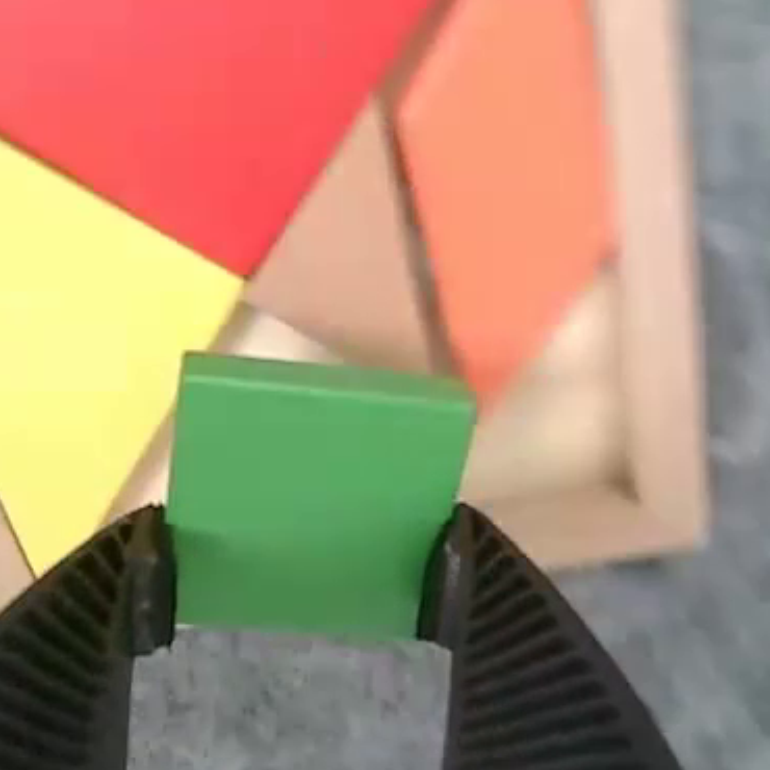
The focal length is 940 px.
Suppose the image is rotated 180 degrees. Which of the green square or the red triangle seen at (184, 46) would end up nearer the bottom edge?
The red triangle.
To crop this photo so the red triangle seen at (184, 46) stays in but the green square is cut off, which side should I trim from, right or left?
Right.
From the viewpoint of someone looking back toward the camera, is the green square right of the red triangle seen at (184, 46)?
No.
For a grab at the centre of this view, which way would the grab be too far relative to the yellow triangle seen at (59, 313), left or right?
Right.
